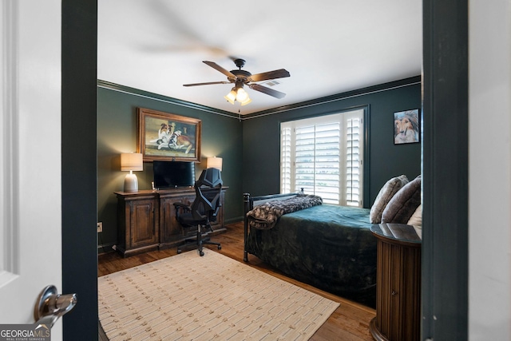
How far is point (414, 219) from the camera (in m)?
1.80
